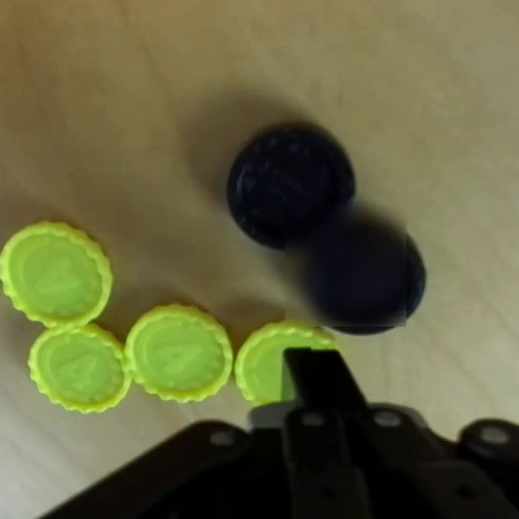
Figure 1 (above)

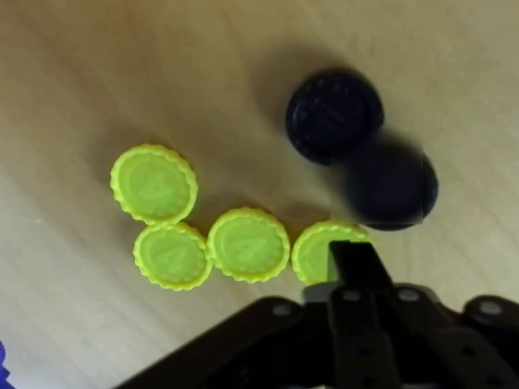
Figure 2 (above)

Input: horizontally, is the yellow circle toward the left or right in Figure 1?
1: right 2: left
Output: 2
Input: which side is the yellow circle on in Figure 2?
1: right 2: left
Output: 2
